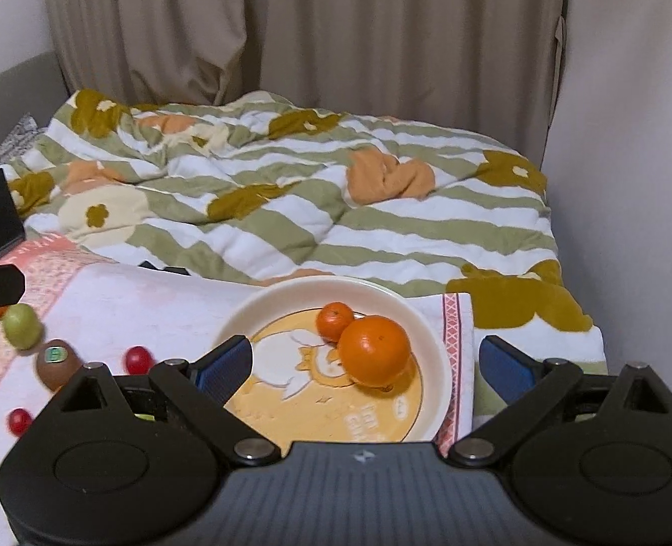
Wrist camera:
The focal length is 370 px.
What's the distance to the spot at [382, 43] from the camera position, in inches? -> I'd estimate 44.1 inches.
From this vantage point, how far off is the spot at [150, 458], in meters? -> It's roughly 0.052 meters from the lens.
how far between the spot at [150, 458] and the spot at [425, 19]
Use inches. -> 52.8 inches or so.
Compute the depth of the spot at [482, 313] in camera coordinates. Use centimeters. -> About 48.7 centimeters from the camera.
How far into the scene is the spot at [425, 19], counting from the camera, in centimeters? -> Roughly 102.1 centimeters from the viewpoint.
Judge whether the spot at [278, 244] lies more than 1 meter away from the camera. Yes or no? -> No
